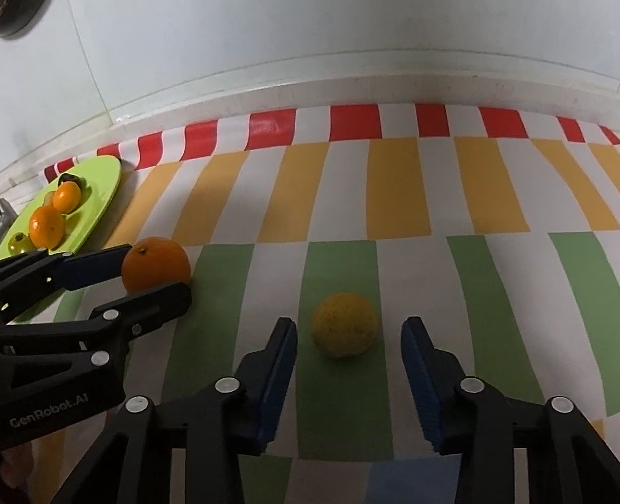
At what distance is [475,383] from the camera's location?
0.071 metres

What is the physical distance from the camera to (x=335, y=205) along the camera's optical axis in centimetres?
19.7

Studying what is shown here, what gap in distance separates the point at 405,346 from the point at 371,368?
1.26 inches

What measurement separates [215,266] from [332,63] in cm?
19.7

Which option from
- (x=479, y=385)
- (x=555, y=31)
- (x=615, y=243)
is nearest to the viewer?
(x=479, y=385)

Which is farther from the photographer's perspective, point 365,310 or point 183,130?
point 183,130

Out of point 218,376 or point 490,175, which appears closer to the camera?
point 218,376

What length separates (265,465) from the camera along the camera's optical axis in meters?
0.108

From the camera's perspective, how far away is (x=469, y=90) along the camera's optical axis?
0.227m

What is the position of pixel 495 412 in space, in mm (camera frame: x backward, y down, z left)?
(-59, 40, -43)

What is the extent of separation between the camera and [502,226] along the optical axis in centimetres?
16.2

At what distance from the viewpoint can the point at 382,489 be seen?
9.3cm

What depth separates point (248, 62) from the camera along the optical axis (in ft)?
0.815

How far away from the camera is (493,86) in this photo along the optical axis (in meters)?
0.219

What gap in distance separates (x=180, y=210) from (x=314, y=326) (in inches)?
6.12

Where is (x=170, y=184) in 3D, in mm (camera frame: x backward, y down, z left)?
(-255, -58, 125)
